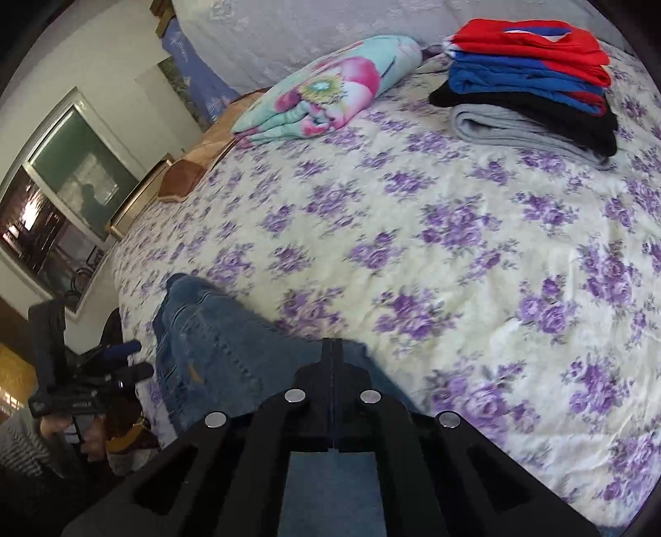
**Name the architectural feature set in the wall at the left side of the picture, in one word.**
Window

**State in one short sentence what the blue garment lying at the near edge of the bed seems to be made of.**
It seems to be made of denim.

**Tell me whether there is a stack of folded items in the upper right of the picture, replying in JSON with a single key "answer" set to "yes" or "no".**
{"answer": "yes"}

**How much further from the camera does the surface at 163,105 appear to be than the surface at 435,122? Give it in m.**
About 0.787m.

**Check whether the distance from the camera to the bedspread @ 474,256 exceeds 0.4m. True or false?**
false

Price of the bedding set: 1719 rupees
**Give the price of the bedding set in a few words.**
1719 rupees

